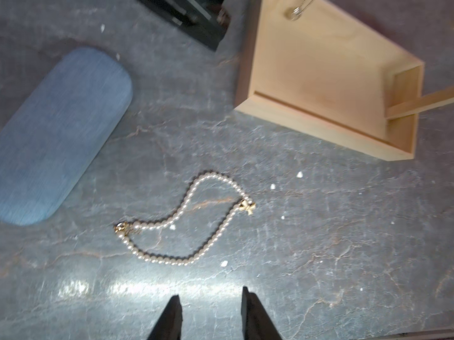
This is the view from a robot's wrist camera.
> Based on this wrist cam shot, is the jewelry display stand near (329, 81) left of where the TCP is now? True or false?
False.
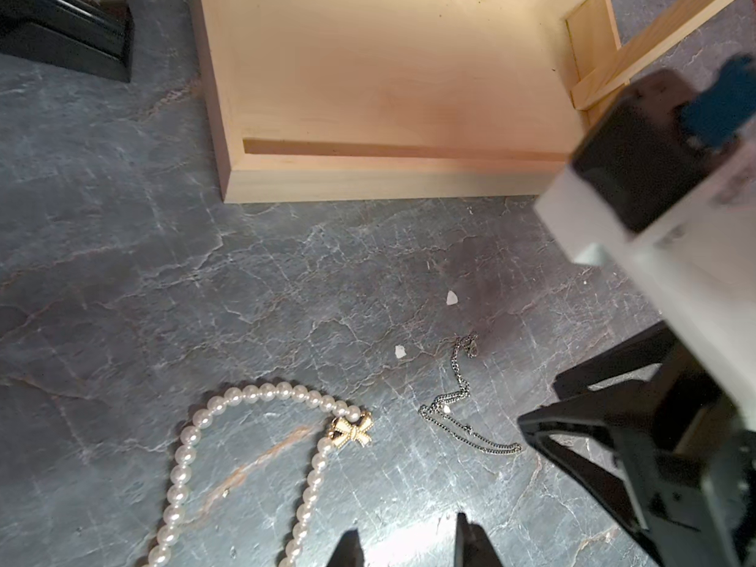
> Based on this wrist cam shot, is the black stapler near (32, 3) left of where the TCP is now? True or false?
True.
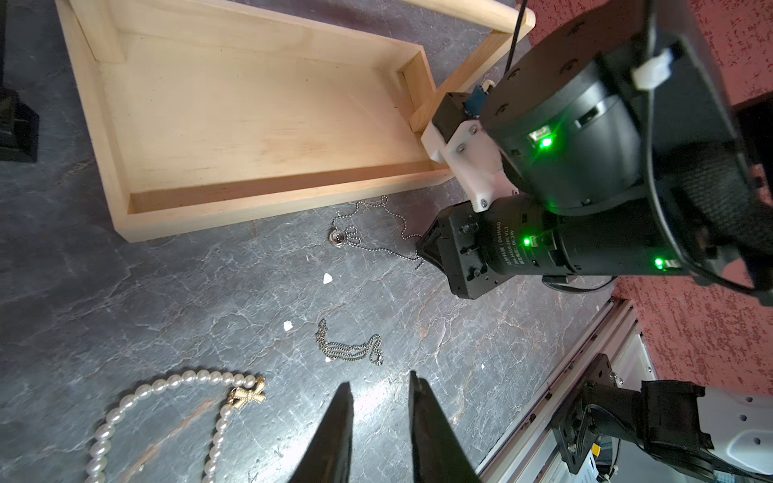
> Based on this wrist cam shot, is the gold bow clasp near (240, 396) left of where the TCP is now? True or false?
True.
